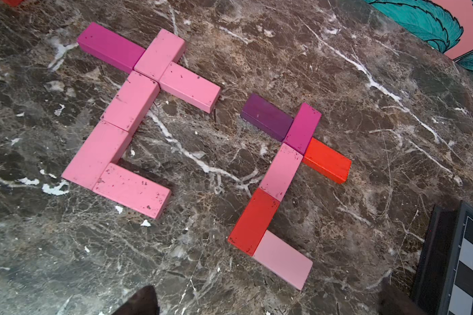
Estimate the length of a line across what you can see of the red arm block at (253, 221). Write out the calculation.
Physical span: about 2.9 cm
Edges: (241, 215), (266, 228)
Span in pixels = sqrt((266 - 241)^2 + (228 - 215)^2) = 28 px
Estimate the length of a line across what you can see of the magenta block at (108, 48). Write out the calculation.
Physical span: about 3.2 cm
Edges: (103, 60), (116, 34)
Span in pixels = sqrt((116 - 103)^2 + (60 - 34)^2) = 29 px
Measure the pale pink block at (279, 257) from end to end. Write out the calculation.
Physical span: about 6.0 cm
Edges: (259, 243), (307, 277)
Span in pixels = sqrt((307 - 259)^2 + (277 - 243)^2) = 59 px
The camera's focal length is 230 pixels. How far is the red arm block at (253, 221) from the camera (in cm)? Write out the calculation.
Depth = focal length * physical span / span in pixels = 230 * 2.9 / 28 = 23.8 cm
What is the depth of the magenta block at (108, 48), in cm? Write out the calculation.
Depth = focal length * physical span / span in pixels = 230 * 3.2 / 29 = 25.4 cm
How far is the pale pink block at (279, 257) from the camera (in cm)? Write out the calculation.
Depth = focal length * physical span / span in pixels = 230 * 6.0 / 59 = 23.4 cm
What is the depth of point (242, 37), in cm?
31.1
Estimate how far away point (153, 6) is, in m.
0.288
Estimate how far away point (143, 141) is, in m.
0.244
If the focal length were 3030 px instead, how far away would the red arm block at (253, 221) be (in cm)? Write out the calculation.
Depth = focal length * physical span / span in pixels = 3030 * 2.9 / 28 = 313.8 cm
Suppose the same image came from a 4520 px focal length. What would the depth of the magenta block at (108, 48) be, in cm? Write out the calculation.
Depth = focal length * physical span / span in pixels = 4520 * 3.2 / 29 = 498.8 cm
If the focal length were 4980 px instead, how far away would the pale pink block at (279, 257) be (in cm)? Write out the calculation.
Depth = focal length * physical span / span in pixels = 4980 * 6.0 / 59 = 506.4 cm
